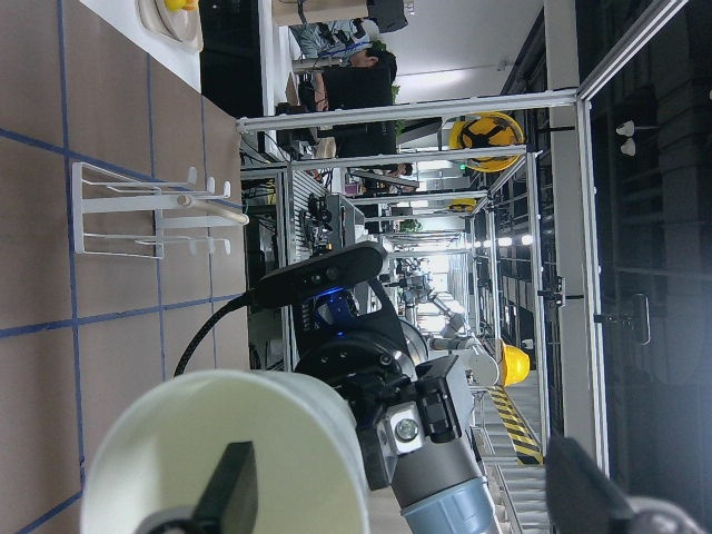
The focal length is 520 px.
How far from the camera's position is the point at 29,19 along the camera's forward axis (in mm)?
659

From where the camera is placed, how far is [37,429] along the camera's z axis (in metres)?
0.65

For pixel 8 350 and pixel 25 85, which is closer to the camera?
pixel 8 350

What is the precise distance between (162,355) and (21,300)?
0.36 m

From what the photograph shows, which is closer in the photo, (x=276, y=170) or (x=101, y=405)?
(x=101, y=405)

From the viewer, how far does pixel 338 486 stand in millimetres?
161

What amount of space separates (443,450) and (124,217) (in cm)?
68.7

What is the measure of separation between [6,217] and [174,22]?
745 mm

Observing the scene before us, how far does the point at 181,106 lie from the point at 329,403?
104.3 cm

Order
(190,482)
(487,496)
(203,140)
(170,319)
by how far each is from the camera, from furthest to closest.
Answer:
(203,140), (170,319), (487,496), (190,482)

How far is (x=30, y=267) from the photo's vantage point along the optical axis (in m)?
0.65

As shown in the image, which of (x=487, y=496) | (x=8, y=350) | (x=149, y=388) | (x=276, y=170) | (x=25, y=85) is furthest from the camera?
(x=276, y=170)

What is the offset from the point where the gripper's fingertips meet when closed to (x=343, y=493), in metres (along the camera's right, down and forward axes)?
(-0.017, 0.013, 0.001)

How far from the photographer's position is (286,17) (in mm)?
2146

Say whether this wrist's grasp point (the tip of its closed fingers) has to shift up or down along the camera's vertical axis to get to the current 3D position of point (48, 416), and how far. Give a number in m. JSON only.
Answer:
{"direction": "down", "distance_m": 0.134}

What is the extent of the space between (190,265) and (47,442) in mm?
495

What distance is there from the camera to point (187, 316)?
1070 mm

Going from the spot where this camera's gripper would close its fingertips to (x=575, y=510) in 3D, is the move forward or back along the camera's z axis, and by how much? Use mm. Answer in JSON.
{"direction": "back", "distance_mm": 32}

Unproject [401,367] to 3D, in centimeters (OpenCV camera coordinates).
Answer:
(2.4, 5.7, 29.6)

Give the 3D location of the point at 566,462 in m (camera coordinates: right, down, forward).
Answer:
(0.054, 0.050, 0.133)

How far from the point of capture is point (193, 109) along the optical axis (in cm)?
114.0

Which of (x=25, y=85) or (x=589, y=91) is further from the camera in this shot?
(x=589, y=91)

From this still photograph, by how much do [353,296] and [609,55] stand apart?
1.08 metres

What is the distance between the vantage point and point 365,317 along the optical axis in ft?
1.07

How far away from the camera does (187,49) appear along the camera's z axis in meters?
1.25

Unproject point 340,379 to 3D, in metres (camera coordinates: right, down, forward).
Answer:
(-0.010, 0.062, 0.287)

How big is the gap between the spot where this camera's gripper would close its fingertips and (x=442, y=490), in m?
0.26
